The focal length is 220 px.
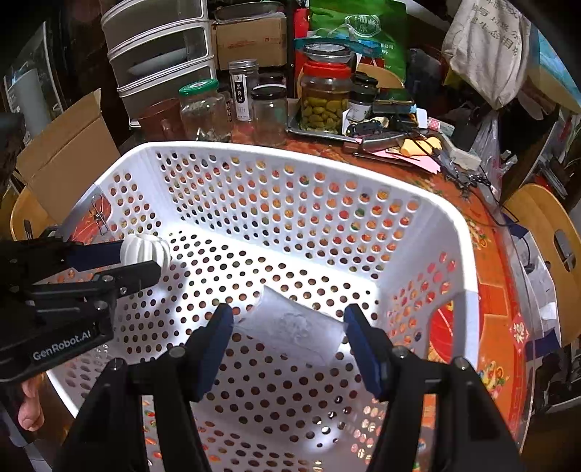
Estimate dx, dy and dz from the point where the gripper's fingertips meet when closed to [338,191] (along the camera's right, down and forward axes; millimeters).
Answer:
(37, -80, 30)

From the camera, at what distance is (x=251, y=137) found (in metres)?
0.395

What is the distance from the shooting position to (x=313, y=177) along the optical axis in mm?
156

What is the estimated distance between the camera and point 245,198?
7.86 inches

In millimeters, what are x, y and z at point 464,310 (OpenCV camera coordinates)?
(89, 31, 83)

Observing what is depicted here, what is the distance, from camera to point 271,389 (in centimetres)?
16.5

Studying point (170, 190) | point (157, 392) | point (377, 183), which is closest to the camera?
point (157, 392)

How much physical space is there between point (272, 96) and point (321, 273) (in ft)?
0.922

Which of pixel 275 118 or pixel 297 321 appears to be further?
pixel 275 118

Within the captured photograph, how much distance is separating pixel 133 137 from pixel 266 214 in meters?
0.530

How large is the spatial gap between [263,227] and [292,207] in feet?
0.144

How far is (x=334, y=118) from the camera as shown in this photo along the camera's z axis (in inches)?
13.86

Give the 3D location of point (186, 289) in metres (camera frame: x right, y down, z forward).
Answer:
(-0.106, 0.041, 0.213)

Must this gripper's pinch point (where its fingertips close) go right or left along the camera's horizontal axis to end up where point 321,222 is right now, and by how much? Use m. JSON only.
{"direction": "right", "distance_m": 0.027}

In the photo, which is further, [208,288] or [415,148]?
[415,148]

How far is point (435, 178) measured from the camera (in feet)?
1.100

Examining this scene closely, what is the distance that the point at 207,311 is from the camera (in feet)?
0.658

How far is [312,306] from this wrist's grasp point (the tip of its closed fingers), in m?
0.084

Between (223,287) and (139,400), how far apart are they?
0.531 feet

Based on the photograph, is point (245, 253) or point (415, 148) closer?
point (245, 253)

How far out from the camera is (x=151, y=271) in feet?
0.440

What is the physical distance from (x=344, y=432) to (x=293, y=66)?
97.9 centimetres

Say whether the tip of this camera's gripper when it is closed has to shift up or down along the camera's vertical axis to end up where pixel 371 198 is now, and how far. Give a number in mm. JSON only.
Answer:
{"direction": "up", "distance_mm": 73}

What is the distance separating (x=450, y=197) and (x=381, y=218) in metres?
0.270

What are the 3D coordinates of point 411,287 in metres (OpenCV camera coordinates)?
(0.100, 0.031, 0.159)

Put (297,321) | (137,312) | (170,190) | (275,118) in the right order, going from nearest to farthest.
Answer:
(297,321)
(137,312)
(170,190)
(275,118)

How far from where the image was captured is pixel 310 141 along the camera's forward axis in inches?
15.12
